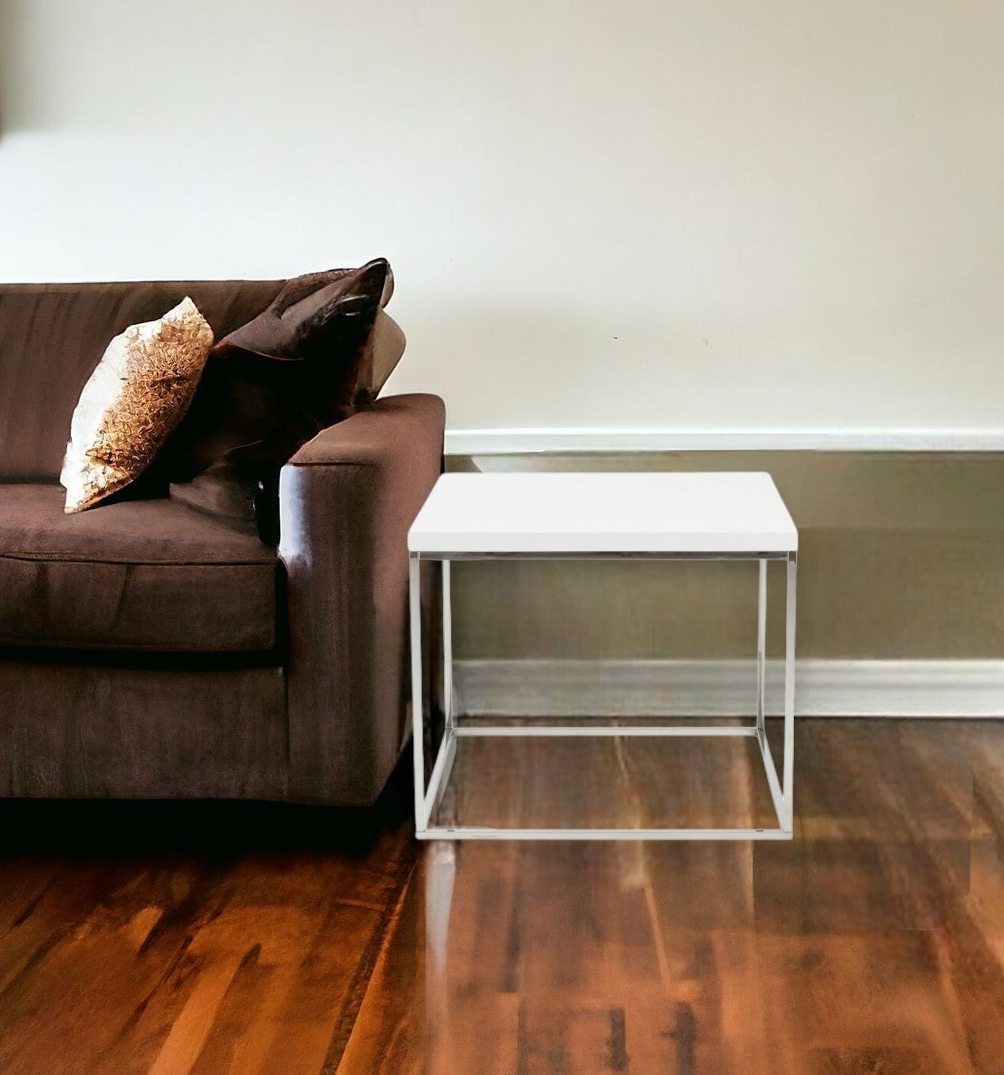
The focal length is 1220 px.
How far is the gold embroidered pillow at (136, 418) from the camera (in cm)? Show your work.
Edge pixels: (192, 299), (66, 513)
Real size ≈ 41.6 cm
Size in the image = √((192 - 66)² + (513 - 299)²) = 248 px
Distance = focal length × real size / size in the image = 1220 × 41.6 / 248 = 204.6 cm
